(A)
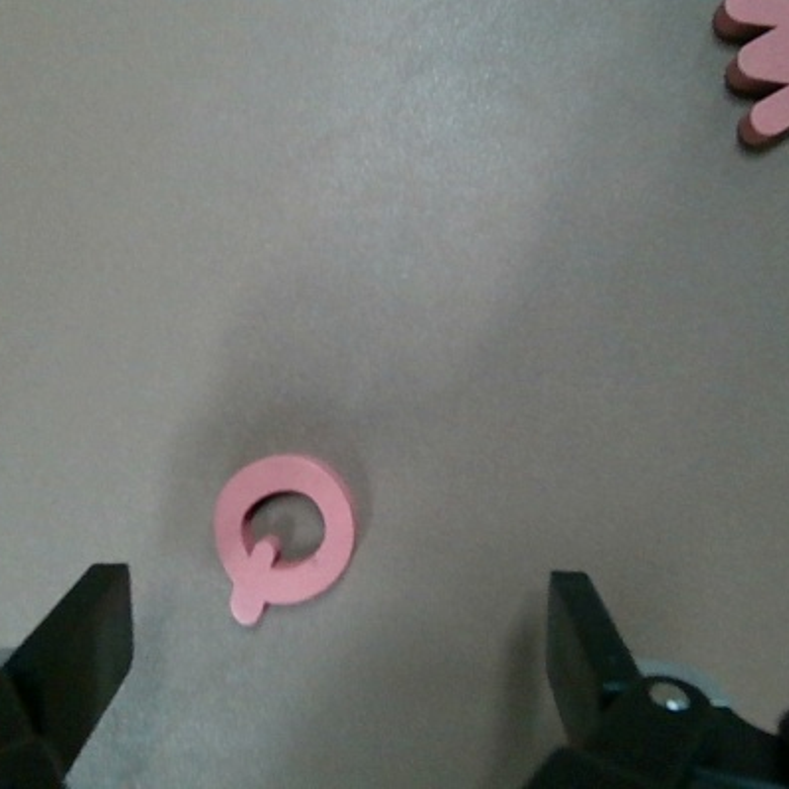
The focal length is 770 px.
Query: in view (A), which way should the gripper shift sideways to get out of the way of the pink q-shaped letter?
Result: Right
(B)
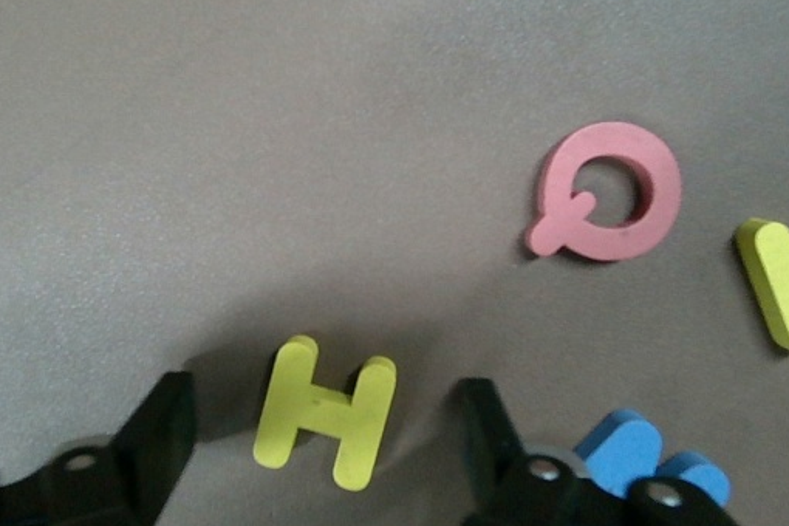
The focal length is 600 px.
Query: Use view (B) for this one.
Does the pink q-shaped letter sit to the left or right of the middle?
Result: Right
